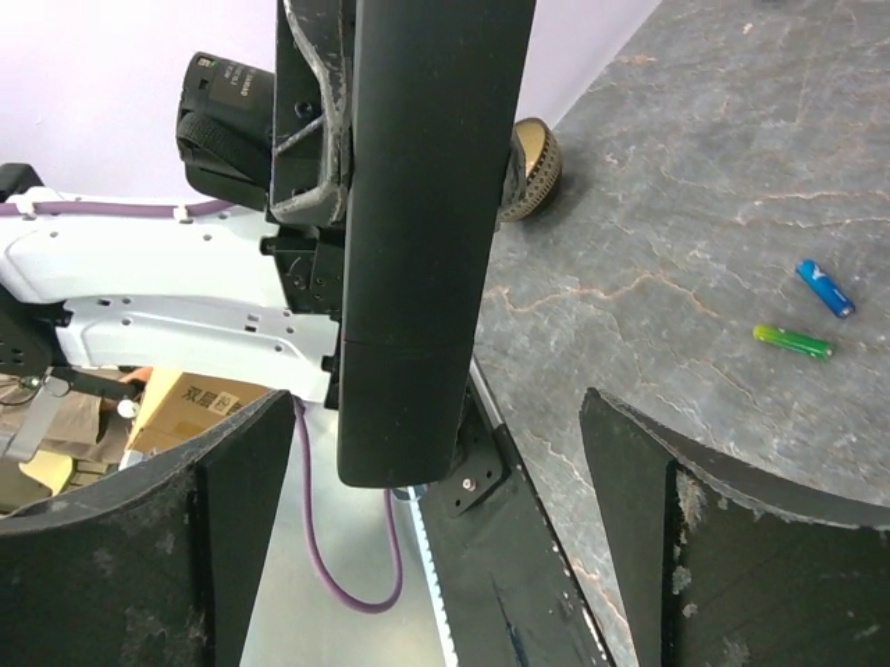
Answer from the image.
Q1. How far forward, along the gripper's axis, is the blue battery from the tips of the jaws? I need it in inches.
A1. 5.7 inches

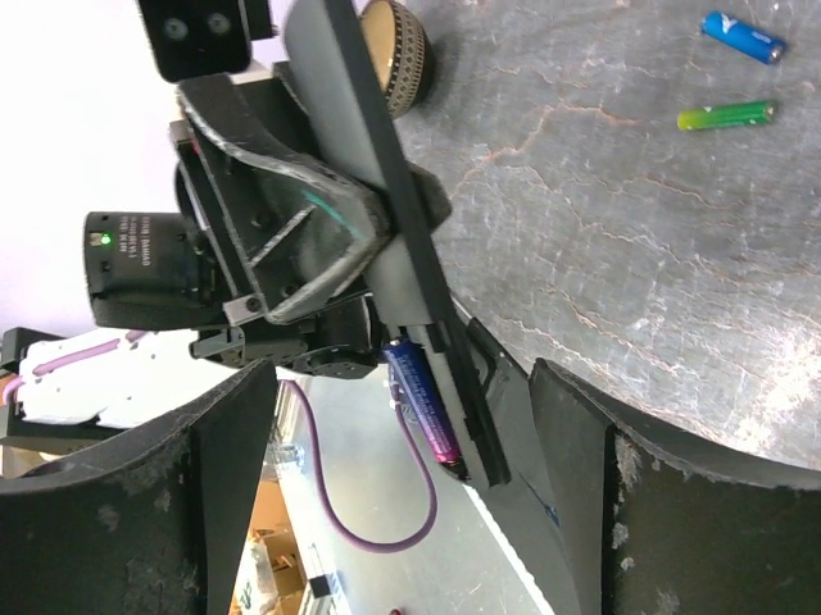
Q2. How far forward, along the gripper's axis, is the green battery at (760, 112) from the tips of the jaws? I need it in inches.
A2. 5.2 inches

